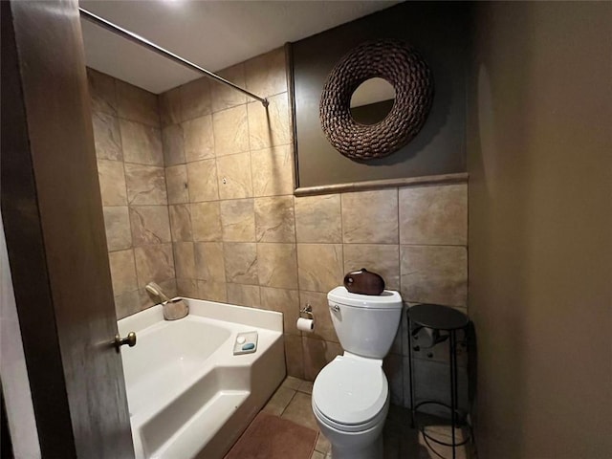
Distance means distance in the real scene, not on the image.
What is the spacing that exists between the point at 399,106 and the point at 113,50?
1798 millimetres

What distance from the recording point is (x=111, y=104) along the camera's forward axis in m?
1.75

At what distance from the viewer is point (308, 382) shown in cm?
174

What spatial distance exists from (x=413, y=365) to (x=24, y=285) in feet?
5.46

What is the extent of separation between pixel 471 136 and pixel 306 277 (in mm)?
1218

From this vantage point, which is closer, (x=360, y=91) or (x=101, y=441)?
(x=101, y=441)

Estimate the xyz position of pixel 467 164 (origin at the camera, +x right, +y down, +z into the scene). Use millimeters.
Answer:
(826, -331, 1216)

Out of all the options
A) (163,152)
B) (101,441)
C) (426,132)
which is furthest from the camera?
(163,152)

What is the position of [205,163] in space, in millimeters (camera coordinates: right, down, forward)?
(-812, -535, 1909)

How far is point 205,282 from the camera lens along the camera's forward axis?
2.05 m

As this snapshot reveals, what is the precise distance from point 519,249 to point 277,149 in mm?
1400

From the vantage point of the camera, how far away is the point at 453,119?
4.04 feet

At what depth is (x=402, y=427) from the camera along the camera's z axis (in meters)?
1.35

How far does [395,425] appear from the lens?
4.50ft

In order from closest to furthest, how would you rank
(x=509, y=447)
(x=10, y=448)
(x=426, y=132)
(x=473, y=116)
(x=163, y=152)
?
1. (x=10, y=448)
2. (x=509, y=447)
3. (x=473, y=116)
4. (x=426, y=132)
5. (x=163, y=152)

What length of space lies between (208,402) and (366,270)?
120 cm

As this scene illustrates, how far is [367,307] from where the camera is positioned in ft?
4.26

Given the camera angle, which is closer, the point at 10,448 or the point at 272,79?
the point at 10,448

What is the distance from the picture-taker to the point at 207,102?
1.84 m

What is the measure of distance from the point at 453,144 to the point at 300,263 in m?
1.13

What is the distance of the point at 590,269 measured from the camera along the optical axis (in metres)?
0.37

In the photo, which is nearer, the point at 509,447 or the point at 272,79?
the point at 509,447

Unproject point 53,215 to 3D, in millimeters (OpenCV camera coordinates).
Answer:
(-422, -23, 396)
